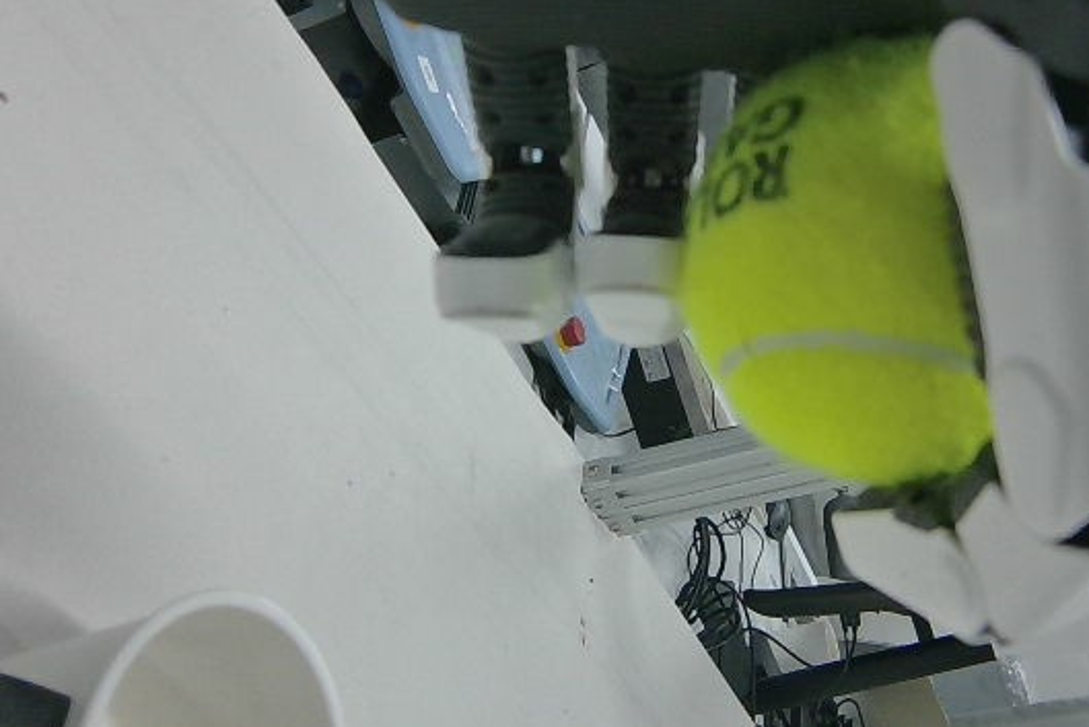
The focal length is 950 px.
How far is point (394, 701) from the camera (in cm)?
45.9
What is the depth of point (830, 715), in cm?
143.1
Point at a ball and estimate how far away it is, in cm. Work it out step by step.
Location: (845, 260)
Edges: (788, 71), (855, 482)
Apparent size = √((855 − 788)² + (482 − 71)²) = 416 px
Physical size ≈ 4.8 cm
Distance = focal length × physical size / apparent size = 950 × 4.8 / 416 = 11.0 cm
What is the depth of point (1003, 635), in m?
0.104
